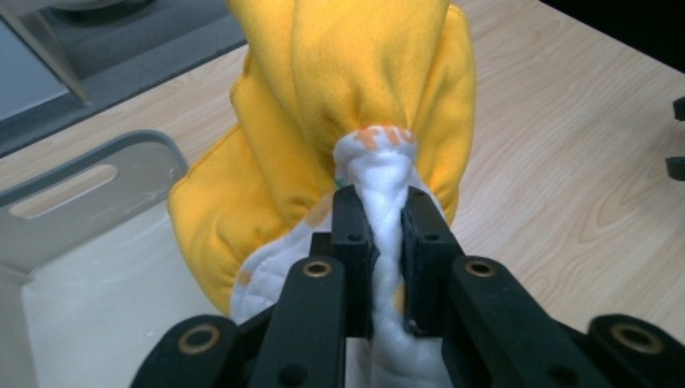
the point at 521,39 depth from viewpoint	47.4 cm
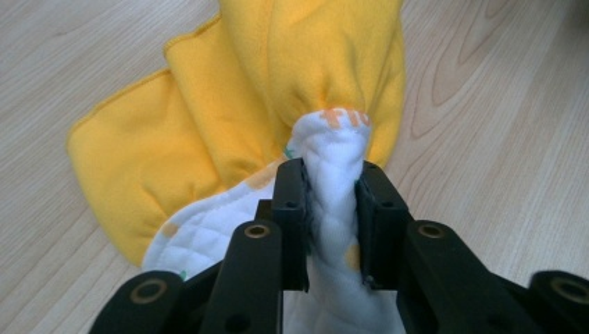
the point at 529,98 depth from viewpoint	19.4 cm
